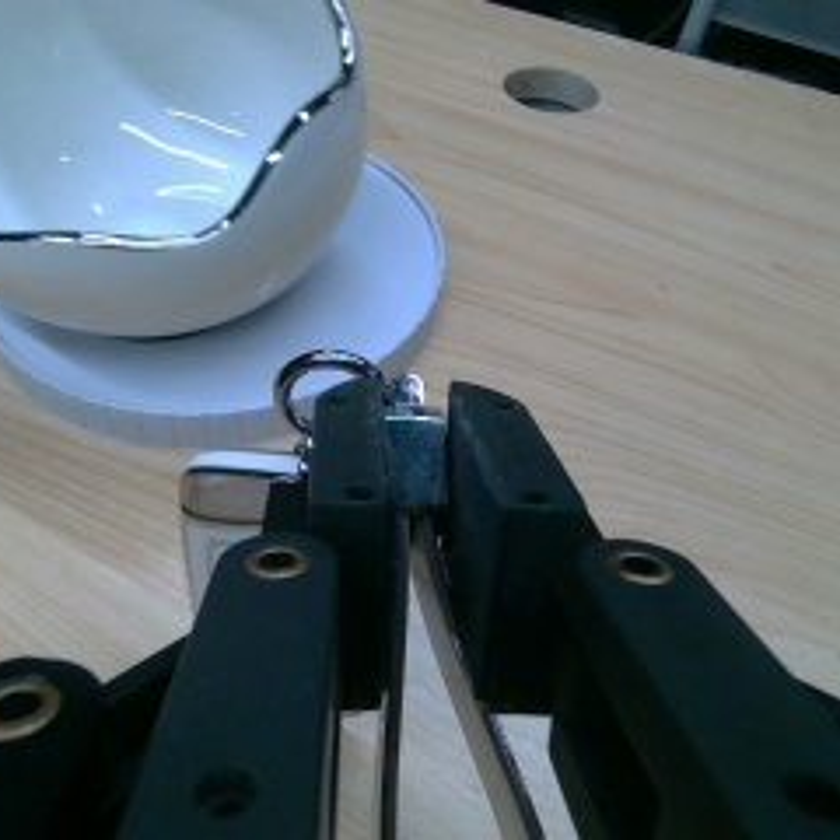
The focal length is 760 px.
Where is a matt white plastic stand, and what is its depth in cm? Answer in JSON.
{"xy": [383, 278], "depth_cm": 27.0}
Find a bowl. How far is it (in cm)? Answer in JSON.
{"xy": [120, 173], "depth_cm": 25.9}
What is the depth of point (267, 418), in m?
0.231
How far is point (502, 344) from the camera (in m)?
0.271
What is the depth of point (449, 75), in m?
0.401
